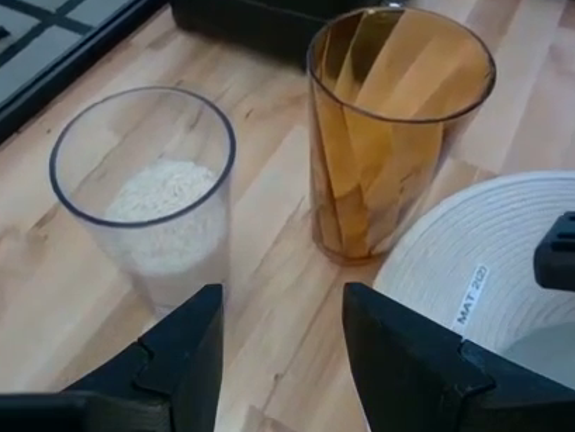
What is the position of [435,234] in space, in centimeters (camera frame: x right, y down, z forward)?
(11.2, 1.4, 36.2)

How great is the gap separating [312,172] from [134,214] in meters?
0.11

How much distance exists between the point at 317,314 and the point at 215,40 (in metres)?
0.33

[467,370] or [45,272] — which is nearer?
[467,370]

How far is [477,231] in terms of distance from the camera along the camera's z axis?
365mm

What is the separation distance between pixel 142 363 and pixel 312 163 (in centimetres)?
22.5

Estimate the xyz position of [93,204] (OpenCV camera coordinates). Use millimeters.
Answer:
(-104, -6, 234)

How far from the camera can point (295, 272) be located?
1.118ft

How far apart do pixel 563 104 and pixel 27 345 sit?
50.3 centimetres

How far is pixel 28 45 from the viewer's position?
6.180ft

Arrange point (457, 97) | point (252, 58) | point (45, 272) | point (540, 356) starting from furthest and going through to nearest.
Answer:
point (252, 58) > point (45, 272) > point (540, 356) > point (457, 97)

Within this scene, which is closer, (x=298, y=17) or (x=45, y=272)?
(x=45, y=272)

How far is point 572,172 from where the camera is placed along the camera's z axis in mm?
403

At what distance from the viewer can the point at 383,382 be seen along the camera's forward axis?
84 mm

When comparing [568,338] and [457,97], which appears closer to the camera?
[457,97]

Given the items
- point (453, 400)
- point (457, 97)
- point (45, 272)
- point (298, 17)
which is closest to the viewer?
point (453, 400)

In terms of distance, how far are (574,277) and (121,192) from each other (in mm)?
242

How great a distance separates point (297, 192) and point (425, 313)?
0.449 ft

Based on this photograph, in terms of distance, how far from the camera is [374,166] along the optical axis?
0.24 metres

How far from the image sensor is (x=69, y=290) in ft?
1.06

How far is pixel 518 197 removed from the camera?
386mm

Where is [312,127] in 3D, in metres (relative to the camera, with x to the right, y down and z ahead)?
(0.013, -0.048, 0.253)

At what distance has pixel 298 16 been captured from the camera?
42.1cm
